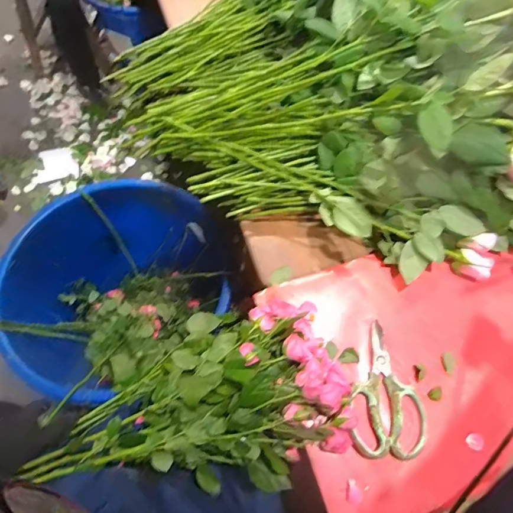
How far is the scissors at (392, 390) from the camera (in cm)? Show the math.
Edges: (375, 320), (369, 459)
Physical span parallel to the image plane: about 17.2 cm
Span in pixels = sqrt((375 - 369)^2 + (459 - 320)^2) = 139 px
Focal length: about 370 px
Distance from the camera = focal length * physical span / span in pixels = 370 * 17.2 / 139 = 45.8 cm
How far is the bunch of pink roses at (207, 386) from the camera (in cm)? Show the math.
Edges: (28, 463), (344, 452)
Physical span parallel to the image plane: about 40.2 cm
Span in pixels = sqrt((344 - 28)^2 + (463 - 452)^2) = 316 px
Distance from the camera = focal length * physical span / span in pixels = 370 * 40.2 / 316 = 47.1 cm
